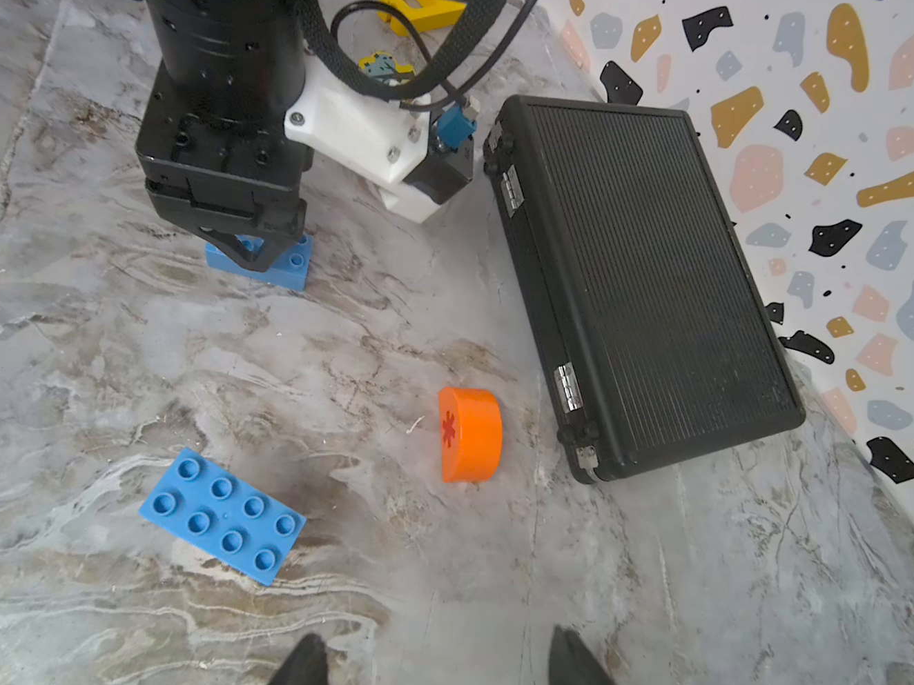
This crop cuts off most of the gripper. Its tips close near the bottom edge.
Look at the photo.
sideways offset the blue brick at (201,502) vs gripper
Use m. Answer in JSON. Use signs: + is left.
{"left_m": 0.109}

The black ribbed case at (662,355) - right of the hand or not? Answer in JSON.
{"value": true}

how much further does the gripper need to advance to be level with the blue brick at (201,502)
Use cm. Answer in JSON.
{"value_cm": 10.2}

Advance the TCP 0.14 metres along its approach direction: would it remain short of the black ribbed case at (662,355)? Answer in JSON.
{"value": true}

